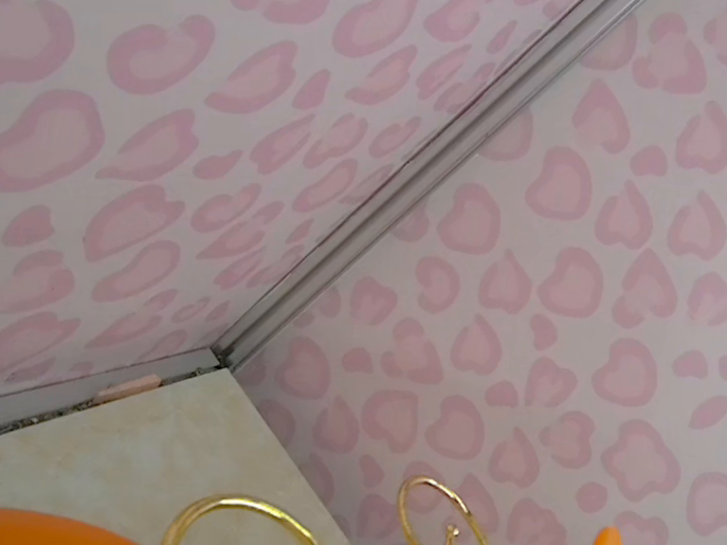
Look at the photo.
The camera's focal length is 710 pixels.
- Which sits further from the lens, the surface at column 220, row 52 or the surface at column 482, row 276?
- I'd go with the surface at column 482, row 276.
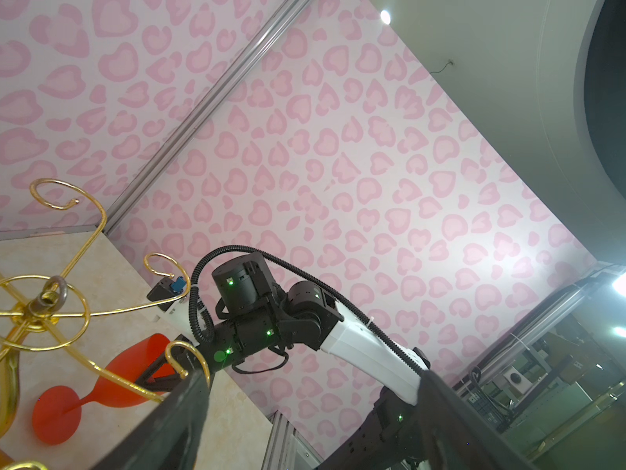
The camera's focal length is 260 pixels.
- Which sits further from the lens, the surface at column 163, row 225 or the surface at column 286, row 303?
- I'd go with the surface at column 163, row 225.
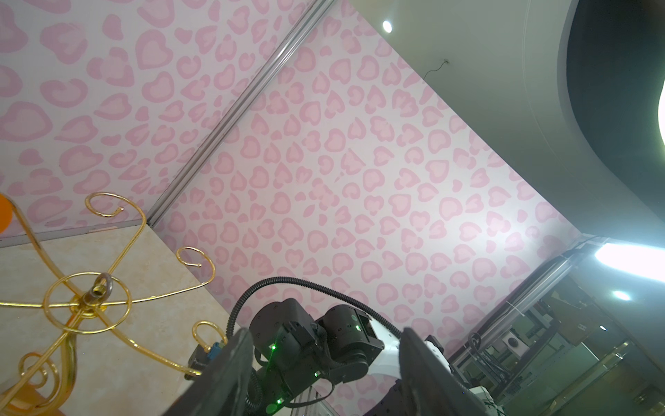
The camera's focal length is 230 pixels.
- Which sits further from the lens, the surface at column 541, row 29 or the surface at column 504, row 81?
- I'd go with the surface at column 504, row 81.
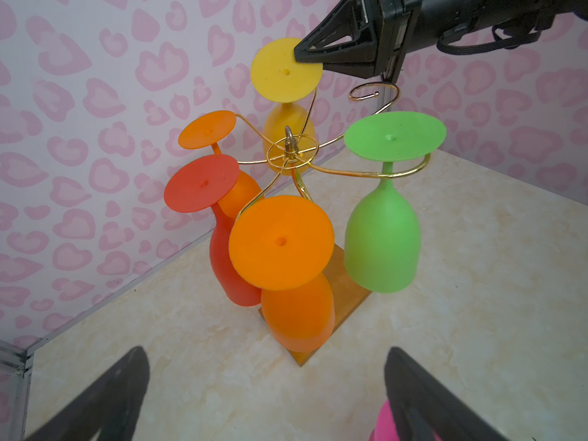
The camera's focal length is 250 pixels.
- Which sits further from the lens, the surface at column 178, row 417 or the surface at column 427, row 192?
- I'd go with the surface at column 427, row 192.
